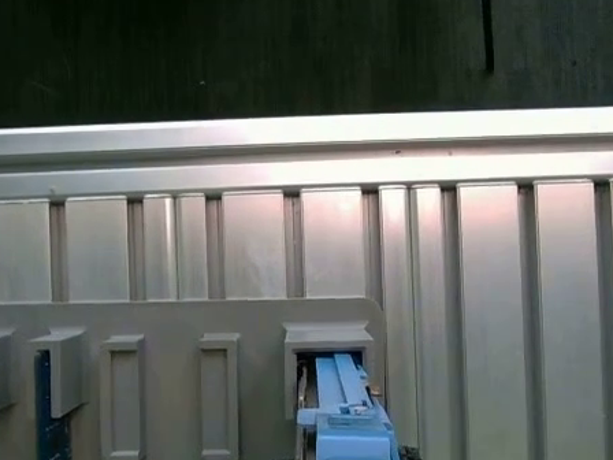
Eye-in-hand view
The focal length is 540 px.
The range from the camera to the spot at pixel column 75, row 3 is 1.118 metres.
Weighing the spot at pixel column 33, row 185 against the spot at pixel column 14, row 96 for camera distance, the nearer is the spot at pixel column 33, row 185.
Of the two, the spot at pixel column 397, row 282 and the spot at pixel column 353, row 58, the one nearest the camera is the spot at pixel column 397, row 282.
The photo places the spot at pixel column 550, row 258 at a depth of 0.275 metres.
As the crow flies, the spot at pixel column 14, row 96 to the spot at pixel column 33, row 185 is 0.982 metres.
